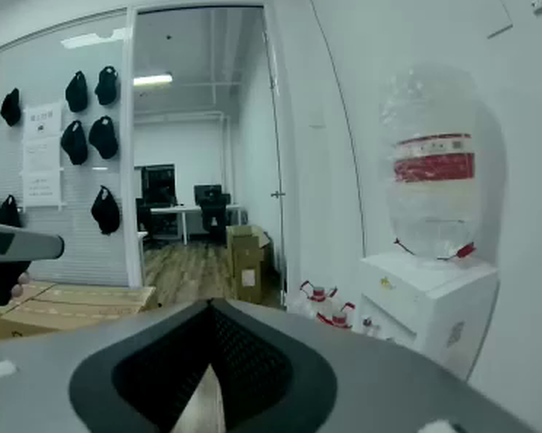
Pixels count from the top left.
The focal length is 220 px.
1. distance the point at (230, 184) and the point at (72, 207)
Options: 76 centimetres | 345 centimetres | 162 centimetres | 737 centimetres
345 centimetres
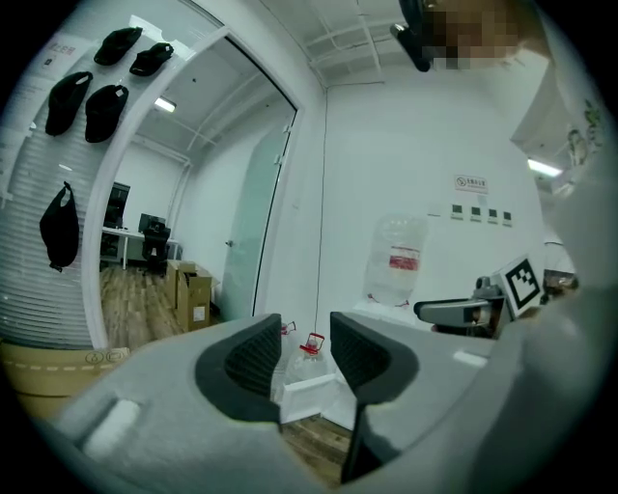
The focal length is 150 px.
2. distance the point at (288, 313) and the point at (323, 227)
Options: 29 centimetres | 75 centimetres | 46 centimetres
75 centimetres
